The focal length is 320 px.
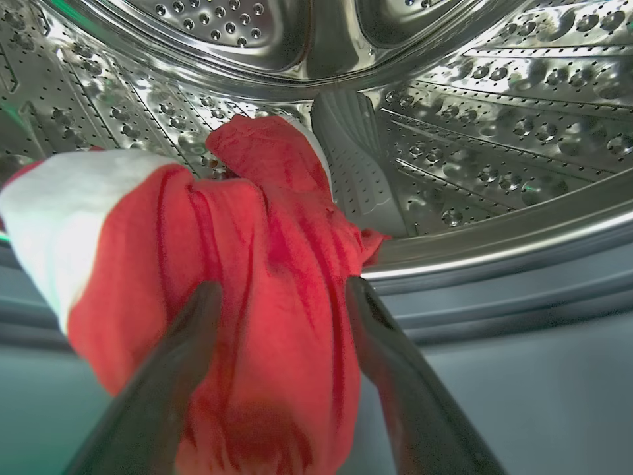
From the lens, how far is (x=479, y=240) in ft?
0.479

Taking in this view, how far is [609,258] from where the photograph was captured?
0.383 feet

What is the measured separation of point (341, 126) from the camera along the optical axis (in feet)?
0.901

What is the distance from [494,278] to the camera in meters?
0.133

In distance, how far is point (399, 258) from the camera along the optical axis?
0.502 ft

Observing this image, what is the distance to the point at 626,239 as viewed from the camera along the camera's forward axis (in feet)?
0.379

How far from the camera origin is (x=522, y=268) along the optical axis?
13.0 centimetres

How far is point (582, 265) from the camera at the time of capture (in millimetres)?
120

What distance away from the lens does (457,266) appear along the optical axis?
0.456ft
